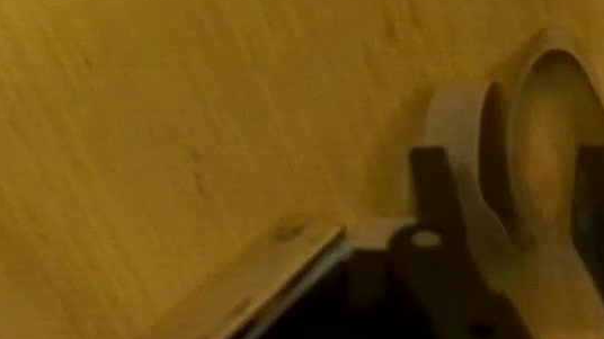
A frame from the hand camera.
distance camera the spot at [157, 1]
That's 21.0 cm.
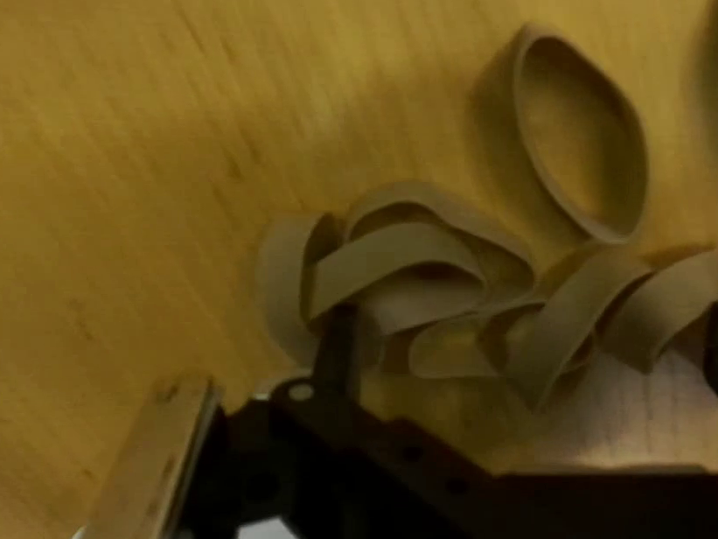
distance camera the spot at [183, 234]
That's 17.8 cm.
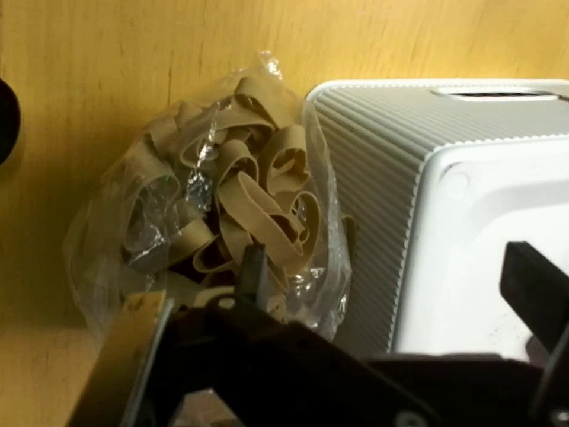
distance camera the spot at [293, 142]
That's 20.9 cm.
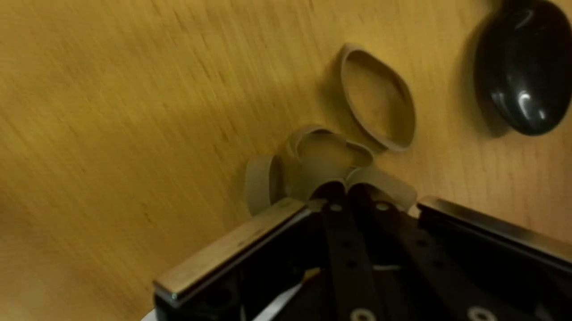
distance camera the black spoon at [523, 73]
That's 13.3 cm.
